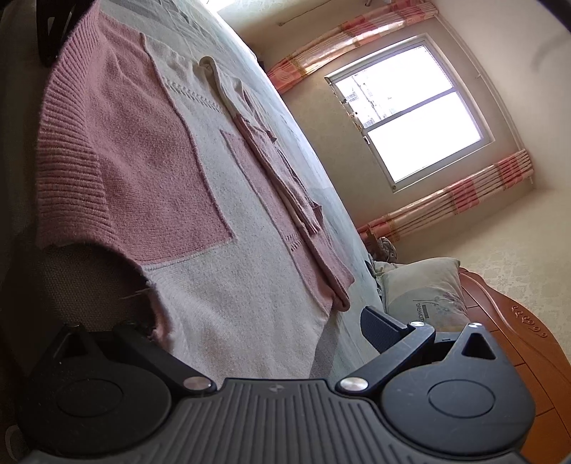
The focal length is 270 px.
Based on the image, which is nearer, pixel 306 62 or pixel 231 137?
pixel 231 137

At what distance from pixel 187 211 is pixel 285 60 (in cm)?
279.7

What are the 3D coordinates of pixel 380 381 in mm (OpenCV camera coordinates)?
(27, 35, 58)

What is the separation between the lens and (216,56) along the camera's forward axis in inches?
19.89

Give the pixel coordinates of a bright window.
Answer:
(421,110)

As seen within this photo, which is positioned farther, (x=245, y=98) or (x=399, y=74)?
(x=399, y=74)

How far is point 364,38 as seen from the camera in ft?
6.597

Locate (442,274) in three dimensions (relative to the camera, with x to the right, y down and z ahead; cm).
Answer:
(71.4, 12.5, 98.1)

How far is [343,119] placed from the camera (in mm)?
2426

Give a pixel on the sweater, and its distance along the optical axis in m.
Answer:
[171, 167], 0.192 m

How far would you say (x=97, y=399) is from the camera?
4.3 cm

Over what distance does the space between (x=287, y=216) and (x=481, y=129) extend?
9.813ft

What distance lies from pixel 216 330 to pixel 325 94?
9.225 ft

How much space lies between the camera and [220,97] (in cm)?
38.9

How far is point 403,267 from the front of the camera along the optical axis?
1.179 metres

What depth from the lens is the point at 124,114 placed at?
15.9 centimetres

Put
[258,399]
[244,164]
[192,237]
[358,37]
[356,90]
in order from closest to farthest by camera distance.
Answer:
[258,399] → [192,237] → [244,164] → [358,37] → [356,90]

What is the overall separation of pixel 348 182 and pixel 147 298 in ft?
8.659

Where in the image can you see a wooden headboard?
(517, 321)

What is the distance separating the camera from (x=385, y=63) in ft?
7.276
